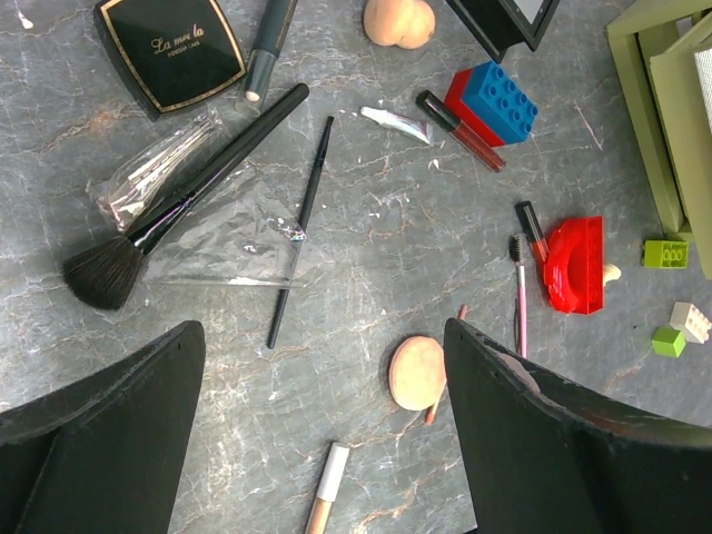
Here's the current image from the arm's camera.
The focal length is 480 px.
What's the camera's distance to the surface at (127, 334)? No need to be exact.
Answer: around 11 inches
What's the camera's distance to the surface at (488, 145)? No need to be exact.
Answer: around 17 inches
What's the camera's distance to the surface at (140, 218)? No need to be exact.
Answer: around 10 inches
